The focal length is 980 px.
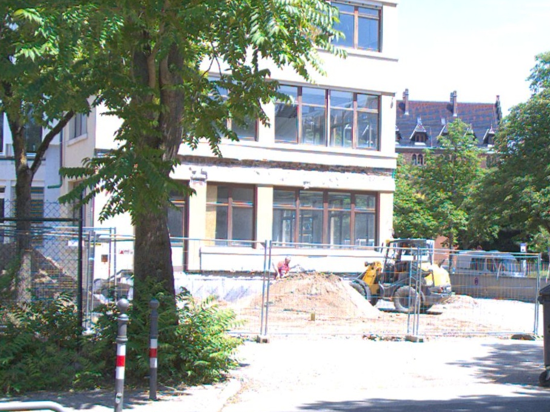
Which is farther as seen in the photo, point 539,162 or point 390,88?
point 539,162

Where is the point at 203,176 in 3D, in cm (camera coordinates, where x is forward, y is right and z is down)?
(4008, -285, -115)

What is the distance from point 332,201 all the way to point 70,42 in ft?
130

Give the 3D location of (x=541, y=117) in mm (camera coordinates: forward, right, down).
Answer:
(51134, 14132, -4521)

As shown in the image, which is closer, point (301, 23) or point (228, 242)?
point (301, 23)

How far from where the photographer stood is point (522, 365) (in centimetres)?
1596

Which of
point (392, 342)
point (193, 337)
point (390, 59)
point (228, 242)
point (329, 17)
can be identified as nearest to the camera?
point (329, 17)

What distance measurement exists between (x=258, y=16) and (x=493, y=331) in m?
17.8

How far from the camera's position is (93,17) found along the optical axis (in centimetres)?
962

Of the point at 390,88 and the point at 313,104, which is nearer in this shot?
the point at 390,88

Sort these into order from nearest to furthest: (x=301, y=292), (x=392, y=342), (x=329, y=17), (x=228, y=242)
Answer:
(x=329, y=17)
(x=392, y=342)
(x=301, y=292)
(x=228, y=242)

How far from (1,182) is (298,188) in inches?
514

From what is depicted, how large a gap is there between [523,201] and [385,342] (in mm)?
31240

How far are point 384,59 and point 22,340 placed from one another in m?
34.2

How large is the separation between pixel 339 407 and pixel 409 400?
4.01 ft

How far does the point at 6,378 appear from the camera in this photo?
10.9 m

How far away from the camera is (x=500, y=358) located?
56.6ft

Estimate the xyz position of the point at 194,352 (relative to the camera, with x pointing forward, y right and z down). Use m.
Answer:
(11.99, -0.97, 1.70)

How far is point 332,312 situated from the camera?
101 feet

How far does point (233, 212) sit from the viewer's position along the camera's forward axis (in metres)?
44.5

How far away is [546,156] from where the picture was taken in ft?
168

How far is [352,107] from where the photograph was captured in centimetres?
4319

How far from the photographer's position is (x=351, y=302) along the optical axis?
31.0 meters
